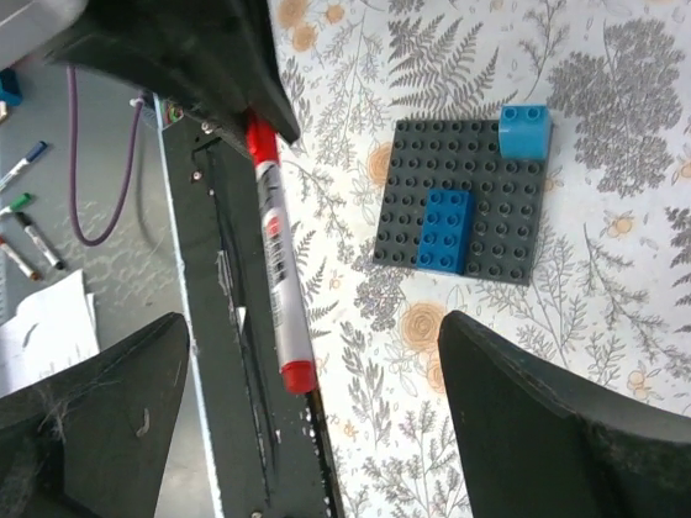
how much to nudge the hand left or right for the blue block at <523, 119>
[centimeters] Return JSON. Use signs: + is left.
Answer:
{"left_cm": -14.9}
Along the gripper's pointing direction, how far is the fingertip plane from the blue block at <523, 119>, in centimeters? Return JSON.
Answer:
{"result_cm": 23.9}
